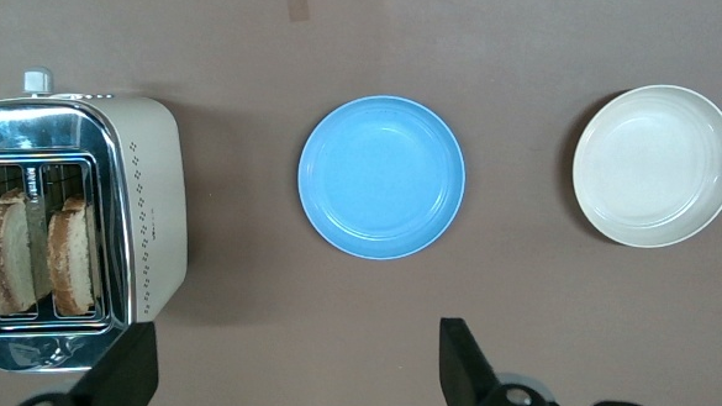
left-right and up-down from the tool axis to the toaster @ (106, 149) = 18 cm to the left and 4 cm up.
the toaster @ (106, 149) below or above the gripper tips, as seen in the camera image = Above.
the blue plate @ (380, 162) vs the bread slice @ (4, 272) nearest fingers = The bread slice.
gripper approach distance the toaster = 25 cm.
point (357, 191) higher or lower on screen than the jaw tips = Higher.
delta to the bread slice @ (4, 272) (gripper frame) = 25 cm to the left, 6 cm down and 21 cm forward.
